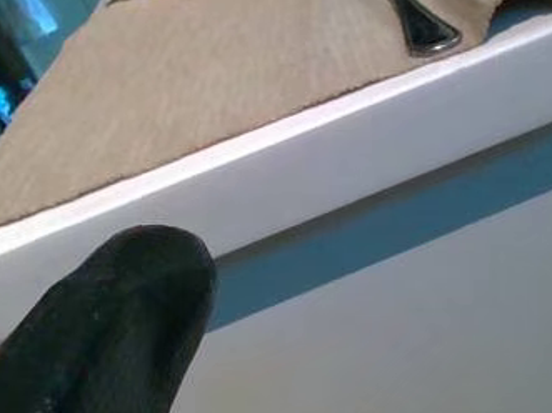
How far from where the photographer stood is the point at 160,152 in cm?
27.4

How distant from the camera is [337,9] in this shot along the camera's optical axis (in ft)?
1.124

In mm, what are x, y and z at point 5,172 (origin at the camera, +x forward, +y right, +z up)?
(328, -122, 16)

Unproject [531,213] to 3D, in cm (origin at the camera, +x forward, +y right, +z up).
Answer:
(29.1, 11.3, -0.4)

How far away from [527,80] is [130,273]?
0.199 meters

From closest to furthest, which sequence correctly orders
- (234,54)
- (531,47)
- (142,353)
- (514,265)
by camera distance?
1. (142,353)
2. (531,47)
3. (514,265)
4. (234,54)

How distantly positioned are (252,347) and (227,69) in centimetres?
13.2

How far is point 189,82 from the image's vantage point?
1.103 ft

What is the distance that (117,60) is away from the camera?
42.2cm

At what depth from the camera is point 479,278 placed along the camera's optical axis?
30.7 cm

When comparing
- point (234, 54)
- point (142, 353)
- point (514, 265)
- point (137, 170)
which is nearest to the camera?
point (142, 353)

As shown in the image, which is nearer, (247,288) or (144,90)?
(247,288)

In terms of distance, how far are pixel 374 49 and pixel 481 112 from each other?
0.056 metres

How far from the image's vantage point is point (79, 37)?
1.718ft

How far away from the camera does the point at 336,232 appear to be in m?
0.287

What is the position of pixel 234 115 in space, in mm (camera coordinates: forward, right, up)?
(277, -16, 36)

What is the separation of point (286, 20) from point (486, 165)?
0.144m

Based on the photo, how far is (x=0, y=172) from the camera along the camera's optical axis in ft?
1.085

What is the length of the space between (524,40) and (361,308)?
0.455 ft

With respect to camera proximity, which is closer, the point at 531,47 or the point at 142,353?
the point at 142,353

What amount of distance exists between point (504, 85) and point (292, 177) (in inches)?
3.34

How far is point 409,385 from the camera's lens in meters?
0.337
